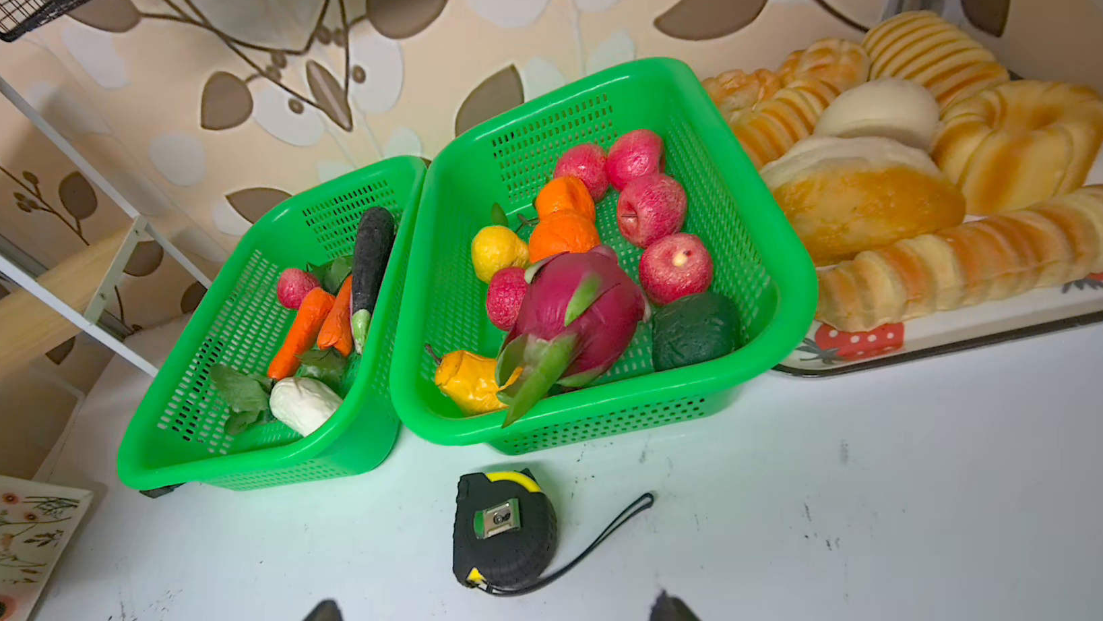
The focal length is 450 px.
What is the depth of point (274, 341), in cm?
55.8
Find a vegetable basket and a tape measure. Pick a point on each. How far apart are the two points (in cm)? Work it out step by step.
Vegetable basket: pixel (497, 166), depth ≈ 51.2 cm
Tape measure: pixel (506, 520), depth ≈ 29.4 cm
Gap in the image plane ≈ 30.6 cm
Depth gap = 51.2 - 29.4 = 21.8 cm
Distance = √(gap in the image plane² + depth gap²) = √(30.6² + 21.8²) = 37.6 cm
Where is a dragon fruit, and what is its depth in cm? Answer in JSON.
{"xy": [583, 309], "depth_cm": 27.6}
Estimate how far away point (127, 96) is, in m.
0.532
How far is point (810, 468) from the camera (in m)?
0.277
